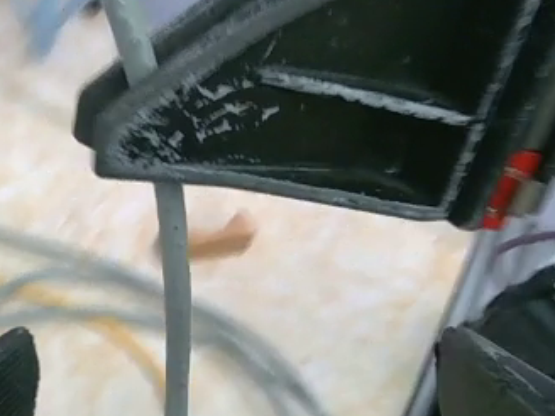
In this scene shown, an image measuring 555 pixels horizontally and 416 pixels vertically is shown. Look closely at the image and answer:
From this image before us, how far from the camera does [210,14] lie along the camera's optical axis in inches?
5.80

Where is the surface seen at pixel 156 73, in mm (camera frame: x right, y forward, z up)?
(-23, 138, 25)

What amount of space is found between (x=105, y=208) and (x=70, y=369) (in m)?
0.162

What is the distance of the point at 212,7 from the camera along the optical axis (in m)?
0.147

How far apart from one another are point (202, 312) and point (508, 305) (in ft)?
0.727

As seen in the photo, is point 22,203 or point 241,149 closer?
point 241,149

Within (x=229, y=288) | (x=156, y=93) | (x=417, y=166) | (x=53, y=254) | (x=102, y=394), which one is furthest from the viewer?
(x=229, y=288)

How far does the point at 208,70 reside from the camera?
5.49 inches

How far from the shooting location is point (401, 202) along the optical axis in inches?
6.49

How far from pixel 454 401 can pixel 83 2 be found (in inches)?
29.76

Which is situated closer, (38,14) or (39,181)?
(39,181)

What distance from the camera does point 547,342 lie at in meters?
0.463

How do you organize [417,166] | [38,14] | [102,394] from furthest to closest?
1. [38,14]
2. [102,394]
3. [417,166]

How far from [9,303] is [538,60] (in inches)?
17.13

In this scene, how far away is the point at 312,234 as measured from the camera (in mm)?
673

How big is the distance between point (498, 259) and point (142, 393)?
0.407 metres

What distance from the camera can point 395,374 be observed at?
0.586 metres

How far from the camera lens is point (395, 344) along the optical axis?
61.2 cm

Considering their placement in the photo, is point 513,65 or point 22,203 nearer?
point 513,65

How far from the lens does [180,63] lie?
13.7cm

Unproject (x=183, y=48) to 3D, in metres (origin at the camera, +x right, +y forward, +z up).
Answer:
(-0.019, 0.144, 0.031)

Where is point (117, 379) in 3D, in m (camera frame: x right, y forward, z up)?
(-0.110, 0.489, -0.118)
